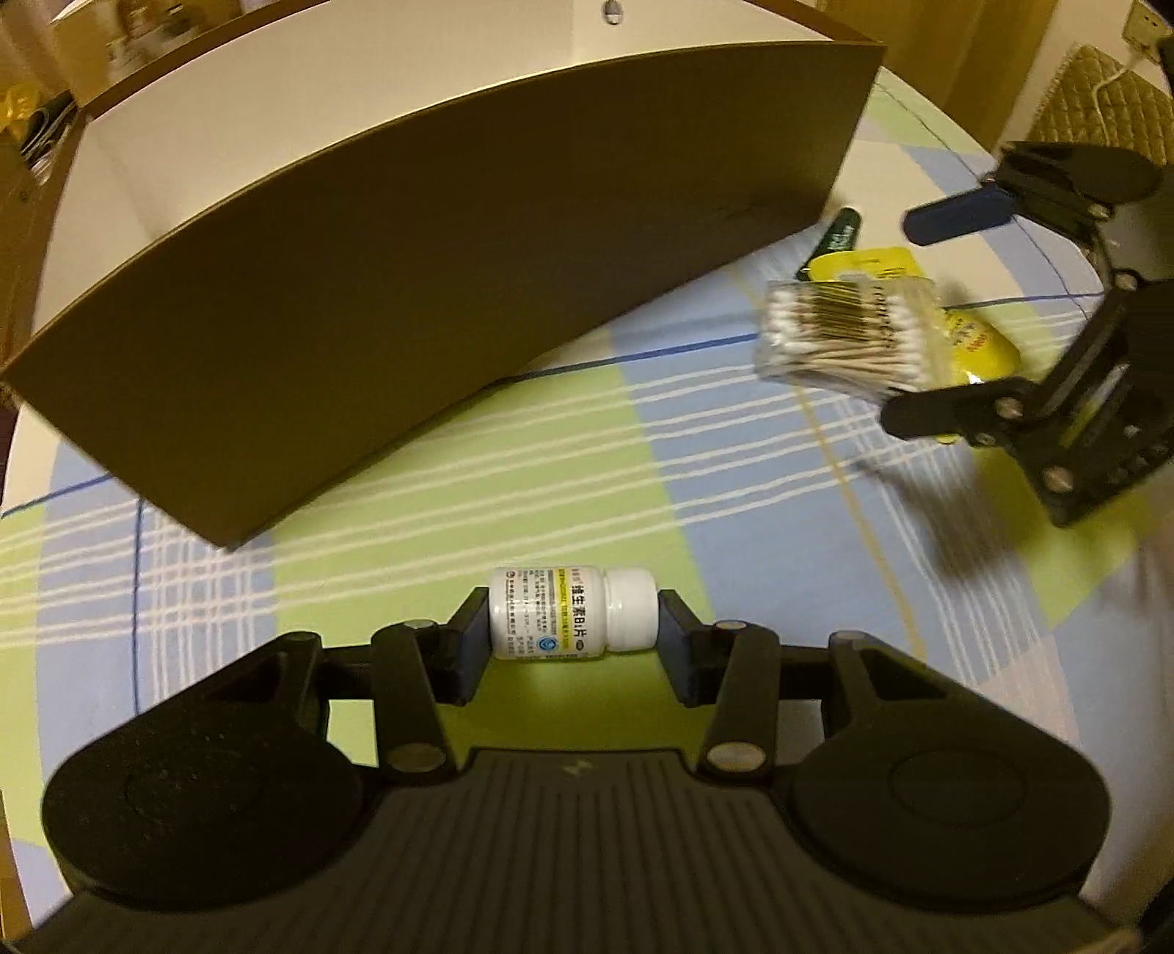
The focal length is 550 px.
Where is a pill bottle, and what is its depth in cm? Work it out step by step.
Location: (548, 610)
Edges: (573, 566), (575, 657)
Size in pixels = sqrt((575 - 573)^2 + (657 - 566)^2) = 91 px
Actual size ≈ 2.5 cm
Distance from the camera = focal length * actual size / size in pixels = 550 * 2.5 / 91 = 15.1 cm
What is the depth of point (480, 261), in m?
0.151
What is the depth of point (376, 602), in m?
0.171
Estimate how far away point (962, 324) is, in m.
0.215
